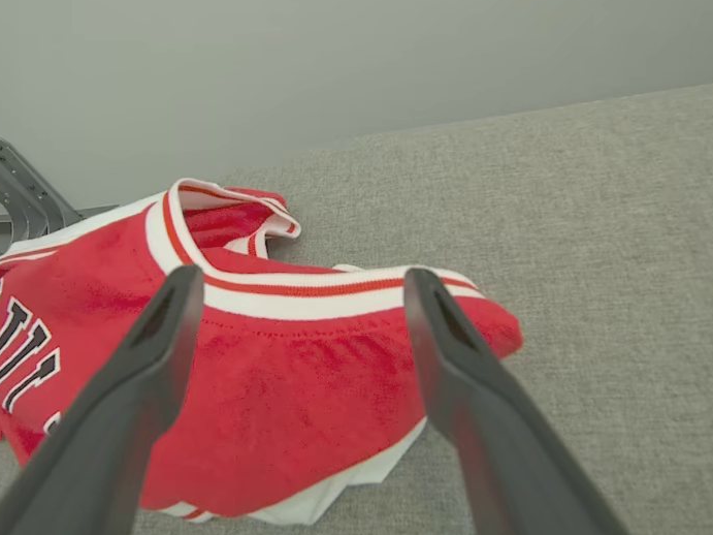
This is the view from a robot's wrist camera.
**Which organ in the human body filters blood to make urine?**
The kidney

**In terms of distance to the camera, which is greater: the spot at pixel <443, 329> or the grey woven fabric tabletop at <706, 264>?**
The more distant is the grey woven fabric tabletop at <706, 264>.

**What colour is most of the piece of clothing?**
Bright red

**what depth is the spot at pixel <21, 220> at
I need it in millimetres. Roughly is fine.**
Looks like 733 millimeters.

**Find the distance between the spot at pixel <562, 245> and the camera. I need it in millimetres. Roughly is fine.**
I'd estimate 214 millimeters.

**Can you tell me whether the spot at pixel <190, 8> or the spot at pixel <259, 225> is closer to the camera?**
The nearer one is the spot at pixel <259, 225>.

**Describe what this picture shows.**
A crumpled sports jersey with striped trim lies on a grey fabric-like surface, with two blurry grey gripper fingers reaching in from the bottom.

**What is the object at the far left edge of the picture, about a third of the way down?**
It is a dark grey mechanical part with slots in it, partly cut off by the edge of the picture.

